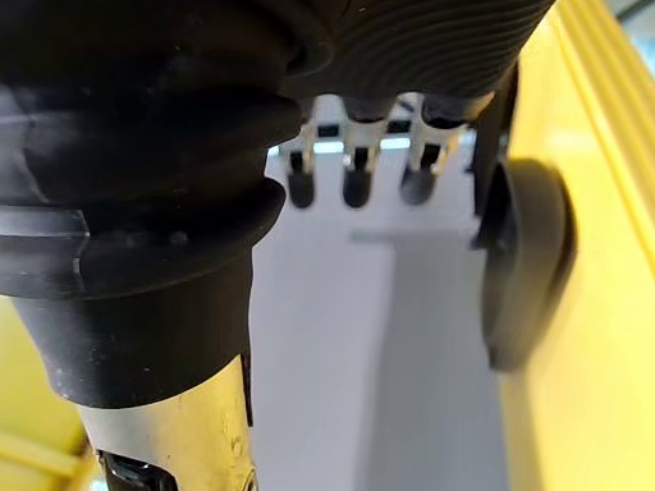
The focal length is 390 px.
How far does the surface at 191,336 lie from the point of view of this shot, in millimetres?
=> 68 millimeters
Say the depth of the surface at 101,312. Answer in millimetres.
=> 60 millimeters
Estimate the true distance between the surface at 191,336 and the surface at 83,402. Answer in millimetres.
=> 26 millimeters
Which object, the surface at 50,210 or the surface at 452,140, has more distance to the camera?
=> the surface at 452,140
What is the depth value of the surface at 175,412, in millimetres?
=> 76 millimeters
